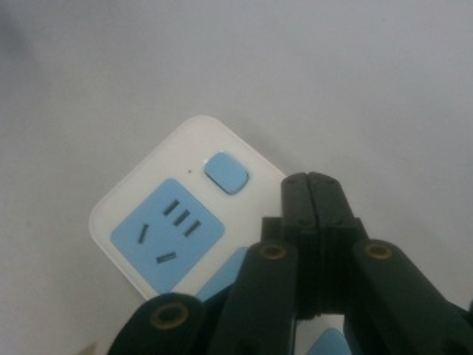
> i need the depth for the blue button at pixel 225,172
~13.0 cm
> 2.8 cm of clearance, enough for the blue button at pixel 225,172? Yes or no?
yes
